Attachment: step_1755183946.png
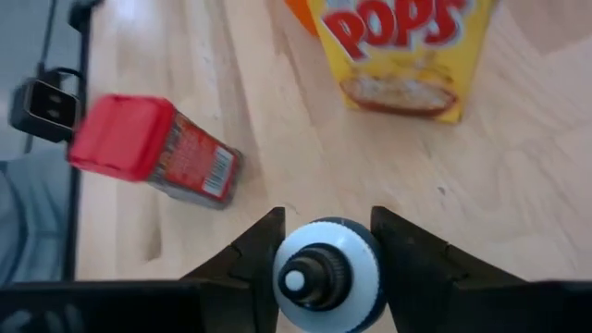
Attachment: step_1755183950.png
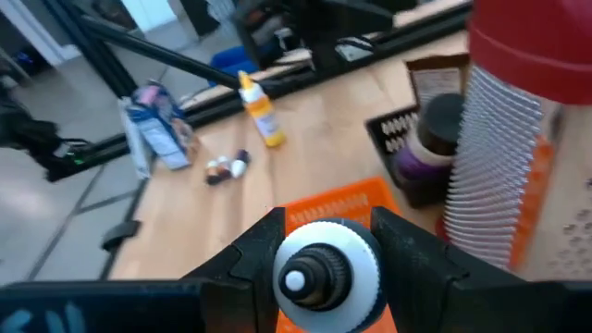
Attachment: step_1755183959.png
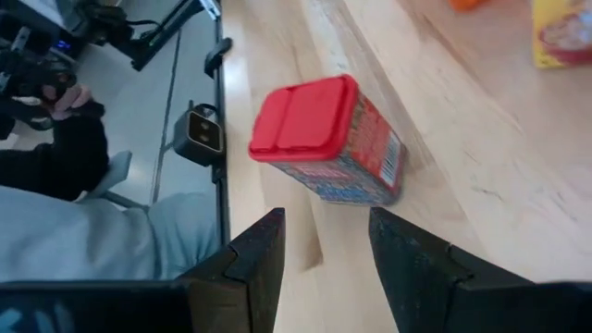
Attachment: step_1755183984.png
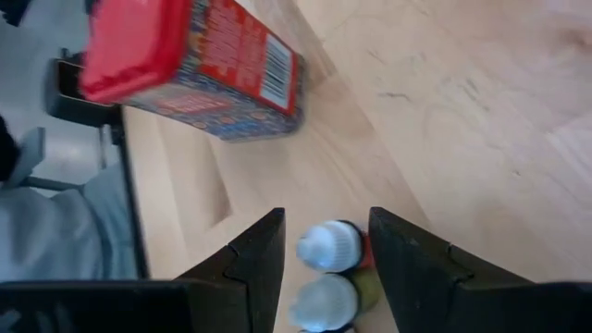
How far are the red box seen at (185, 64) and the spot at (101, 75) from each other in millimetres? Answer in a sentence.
A straight line from the red box seen at (185, 64) to the spot at (101, 75) would be 40 mm long.
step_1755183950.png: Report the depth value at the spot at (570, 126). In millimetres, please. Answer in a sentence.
The photo places the spot at (570, 126) at a depth of 111 mm.
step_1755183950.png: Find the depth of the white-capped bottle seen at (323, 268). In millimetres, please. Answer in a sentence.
The camera's distance to the white-capped bottle seen at (323, 268) comes out to 74 mm.
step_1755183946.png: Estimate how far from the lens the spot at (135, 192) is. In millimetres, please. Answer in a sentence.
The spot at (135, 192) appears at a camera distance of 256 mm.
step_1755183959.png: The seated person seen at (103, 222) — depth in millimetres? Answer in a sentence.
Relative to the camera, the seated person seen at (103, 222) sits at a depth of 651 mm.
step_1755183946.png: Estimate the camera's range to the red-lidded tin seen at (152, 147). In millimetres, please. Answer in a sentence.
Seen from the camera, the red-lidded tin seen at (152, 147) lies at a depth of 152 mm.
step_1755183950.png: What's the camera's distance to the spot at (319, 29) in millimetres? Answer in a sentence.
The camera sees the spot at (319, 29) at a depth of 253 mm.
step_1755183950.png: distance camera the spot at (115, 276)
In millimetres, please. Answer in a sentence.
The spot at (115, 276) lies at roughly 374 mm from the camera.
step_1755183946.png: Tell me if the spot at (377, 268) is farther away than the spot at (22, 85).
No.
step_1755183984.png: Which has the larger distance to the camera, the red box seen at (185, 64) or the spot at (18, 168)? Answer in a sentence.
Of the red box seen at (185, 64) and the spot at (18, 168), the one sitting further away is the spot at (18, 168).
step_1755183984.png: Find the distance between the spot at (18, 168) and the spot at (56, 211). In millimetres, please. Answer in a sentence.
In the real scene, the spot at (18, 168) and the spot at (56, 211) are separated by 159 mm, point to point.
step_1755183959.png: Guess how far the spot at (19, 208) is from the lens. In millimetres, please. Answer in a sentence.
The spot at (19, 208) lies at roughly 564 mm from the camera.
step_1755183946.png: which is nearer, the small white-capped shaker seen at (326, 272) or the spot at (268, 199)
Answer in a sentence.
Of the small white-capped shaker seen at (326, 272) and the spot at (268, 199), nearest the camera position is the small white-capped shaker seen at (326, 272).
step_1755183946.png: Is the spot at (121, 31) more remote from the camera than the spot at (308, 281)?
Yes.
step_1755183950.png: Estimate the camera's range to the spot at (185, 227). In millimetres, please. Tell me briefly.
The spot at (185, 227) is at a depth of 397 mm.
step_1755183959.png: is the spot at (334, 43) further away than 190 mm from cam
Yes.
